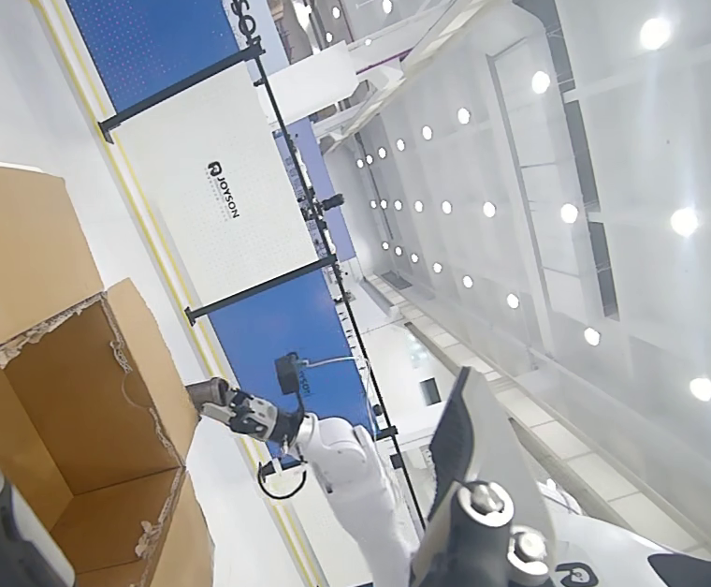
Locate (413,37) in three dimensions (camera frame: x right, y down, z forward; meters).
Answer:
(0.728, -3.390, 6.709)

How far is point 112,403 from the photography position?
0.454m

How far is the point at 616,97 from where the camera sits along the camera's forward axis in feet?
17.677

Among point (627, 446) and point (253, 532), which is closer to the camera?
point (253, 532)

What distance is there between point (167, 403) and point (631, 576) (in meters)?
0.500

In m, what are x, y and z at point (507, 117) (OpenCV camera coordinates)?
(1.905, -2.240, 6.650)

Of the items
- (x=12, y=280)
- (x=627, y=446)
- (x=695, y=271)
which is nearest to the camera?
(x=12, y=280)

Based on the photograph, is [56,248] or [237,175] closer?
[56,248]

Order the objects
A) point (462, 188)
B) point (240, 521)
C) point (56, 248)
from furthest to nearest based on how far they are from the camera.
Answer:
1. point (462, 188)
2. point (240, 521)
3. point (56, 248)

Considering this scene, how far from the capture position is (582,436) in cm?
665.5

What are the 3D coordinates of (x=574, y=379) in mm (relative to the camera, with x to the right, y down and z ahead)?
(2916, 1179, 6700)

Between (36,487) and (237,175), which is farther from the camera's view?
(237,175)

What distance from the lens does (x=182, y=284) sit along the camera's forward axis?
10.131ft

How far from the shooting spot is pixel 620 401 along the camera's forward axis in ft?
20.548

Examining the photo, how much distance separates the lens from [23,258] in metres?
0.293

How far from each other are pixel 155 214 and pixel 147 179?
0.237m

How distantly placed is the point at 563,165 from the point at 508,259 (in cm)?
162.0

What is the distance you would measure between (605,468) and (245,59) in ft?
20.383

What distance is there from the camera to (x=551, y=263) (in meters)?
6.738

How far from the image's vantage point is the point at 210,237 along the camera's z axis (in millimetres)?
3031

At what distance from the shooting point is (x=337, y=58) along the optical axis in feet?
20.946

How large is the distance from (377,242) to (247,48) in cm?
573.6

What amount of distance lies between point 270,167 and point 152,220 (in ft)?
2.900
